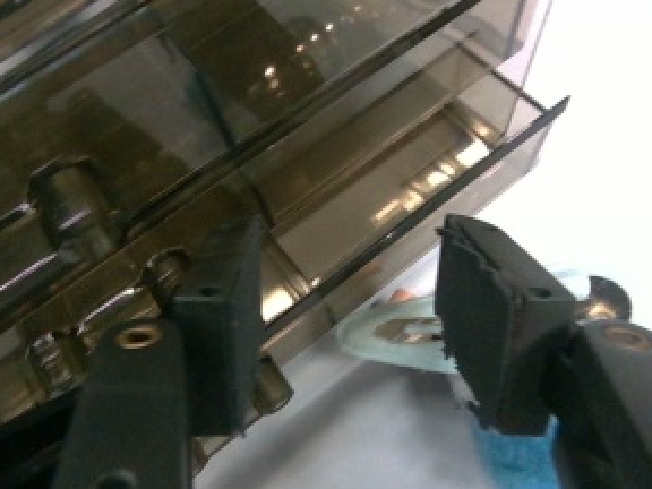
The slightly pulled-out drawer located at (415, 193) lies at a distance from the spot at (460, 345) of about 71 mm.
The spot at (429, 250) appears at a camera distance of 147 mm.
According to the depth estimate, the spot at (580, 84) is 164 mm from the camera.
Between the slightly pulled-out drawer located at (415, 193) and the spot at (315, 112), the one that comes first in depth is the spot at (315, 112).
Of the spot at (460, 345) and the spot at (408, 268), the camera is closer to the spot at (460, 345).
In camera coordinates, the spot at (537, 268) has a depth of 79 mm.
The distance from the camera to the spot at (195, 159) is 79 mm.
